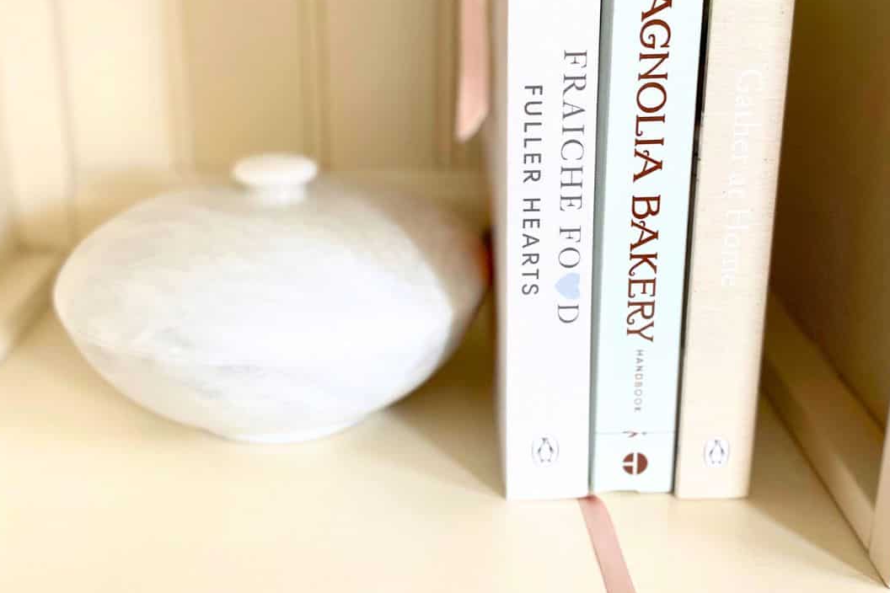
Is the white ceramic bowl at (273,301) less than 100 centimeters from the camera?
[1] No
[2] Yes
[2]

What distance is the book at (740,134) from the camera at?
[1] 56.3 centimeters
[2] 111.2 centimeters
[1]

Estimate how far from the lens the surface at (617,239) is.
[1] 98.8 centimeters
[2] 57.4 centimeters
[2]

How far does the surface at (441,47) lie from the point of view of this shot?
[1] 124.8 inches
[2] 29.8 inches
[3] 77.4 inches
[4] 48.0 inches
[2]

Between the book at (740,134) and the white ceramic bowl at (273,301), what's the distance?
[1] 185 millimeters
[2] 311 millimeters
[1]

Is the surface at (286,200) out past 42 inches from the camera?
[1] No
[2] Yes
[1]

